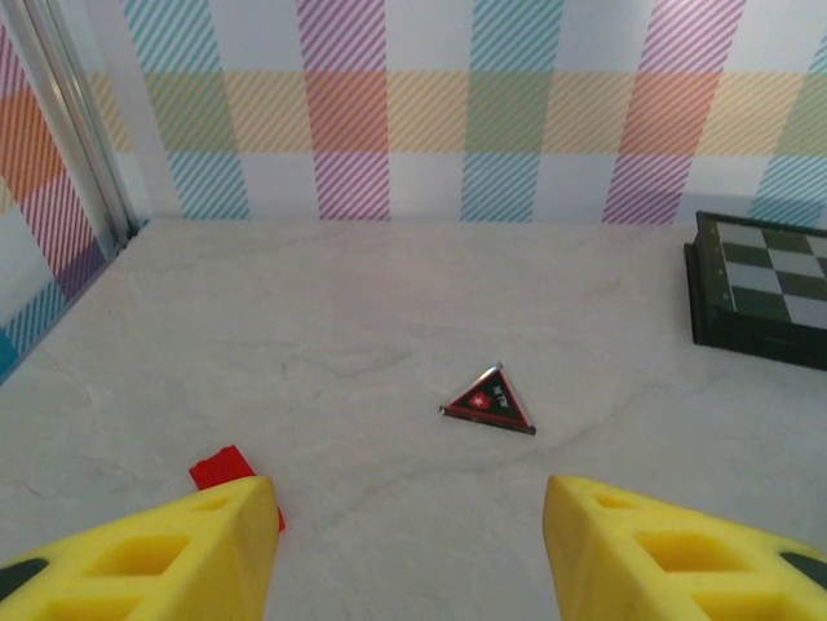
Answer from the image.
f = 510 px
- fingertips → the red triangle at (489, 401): 29.3cm
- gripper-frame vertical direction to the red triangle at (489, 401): down
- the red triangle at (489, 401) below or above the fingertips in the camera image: above
